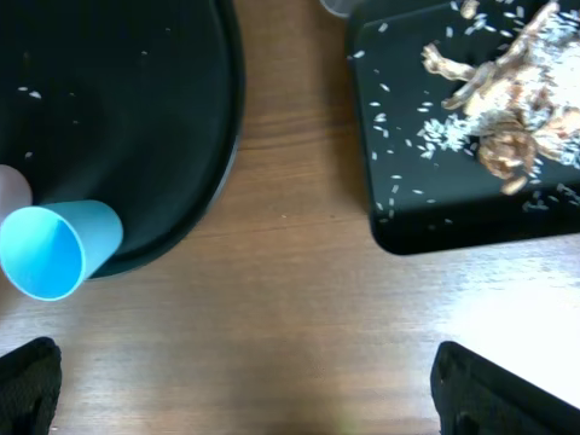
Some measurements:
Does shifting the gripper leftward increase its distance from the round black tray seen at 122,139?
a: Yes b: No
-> b: No
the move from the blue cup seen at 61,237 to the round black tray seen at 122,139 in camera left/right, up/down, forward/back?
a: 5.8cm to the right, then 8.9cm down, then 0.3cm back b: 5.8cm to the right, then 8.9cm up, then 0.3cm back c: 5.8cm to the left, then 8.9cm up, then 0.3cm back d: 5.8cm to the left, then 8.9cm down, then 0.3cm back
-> b: 5.8cm to the right, then 8.9cm up, then 0.3cm back
